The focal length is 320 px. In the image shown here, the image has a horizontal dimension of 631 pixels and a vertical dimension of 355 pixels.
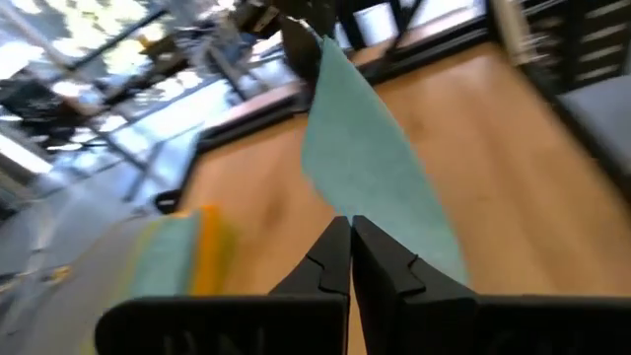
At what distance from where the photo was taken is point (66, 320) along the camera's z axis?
217.8cm

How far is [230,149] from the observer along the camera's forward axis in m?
0.80

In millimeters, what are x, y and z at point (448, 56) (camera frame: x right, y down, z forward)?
(266, -255, 650)

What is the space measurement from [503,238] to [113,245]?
288.8cm

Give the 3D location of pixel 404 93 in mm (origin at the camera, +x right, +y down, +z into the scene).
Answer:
(173, -175, 636)

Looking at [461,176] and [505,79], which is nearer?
[461,176]

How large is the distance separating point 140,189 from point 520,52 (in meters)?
3.15

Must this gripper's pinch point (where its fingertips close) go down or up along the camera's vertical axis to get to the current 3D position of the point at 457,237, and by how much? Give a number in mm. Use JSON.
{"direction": "down", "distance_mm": 51}

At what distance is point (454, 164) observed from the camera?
1.552ft

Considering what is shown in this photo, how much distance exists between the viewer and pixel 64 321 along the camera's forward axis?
2.17m

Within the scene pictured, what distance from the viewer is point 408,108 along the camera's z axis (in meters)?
0.60

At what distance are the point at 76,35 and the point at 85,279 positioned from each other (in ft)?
8.72

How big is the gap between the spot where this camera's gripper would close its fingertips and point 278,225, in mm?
456

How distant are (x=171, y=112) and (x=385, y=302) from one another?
167.29 inches

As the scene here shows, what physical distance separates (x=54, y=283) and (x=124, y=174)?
1.20 m

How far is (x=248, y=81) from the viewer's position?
2909 millimetres

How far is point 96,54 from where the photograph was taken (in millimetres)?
3504

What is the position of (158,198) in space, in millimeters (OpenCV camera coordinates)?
(-377, 42, 749)

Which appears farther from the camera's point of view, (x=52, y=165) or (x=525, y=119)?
(x=52, y=165)

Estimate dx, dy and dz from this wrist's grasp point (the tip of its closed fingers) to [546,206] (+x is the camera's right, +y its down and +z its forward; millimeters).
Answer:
(261, 11, 265)

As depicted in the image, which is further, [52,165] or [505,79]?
[52,165]

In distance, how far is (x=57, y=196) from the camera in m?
3.78

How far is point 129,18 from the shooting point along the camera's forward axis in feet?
10.84

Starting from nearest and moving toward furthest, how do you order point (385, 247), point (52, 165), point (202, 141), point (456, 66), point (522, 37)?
point (385, 247) < point (522, 37) < point (456, 66) < point (202, 141) < point (52, 165)

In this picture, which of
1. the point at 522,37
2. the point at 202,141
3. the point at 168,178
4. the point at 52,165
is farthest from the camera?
the point at 52,165

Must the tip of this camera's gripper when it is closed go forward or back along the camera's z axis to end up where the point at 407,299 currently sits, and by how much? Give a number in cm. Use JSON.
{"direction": "back", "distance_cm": 5.2}

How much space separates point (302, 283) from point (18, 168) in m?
5.68
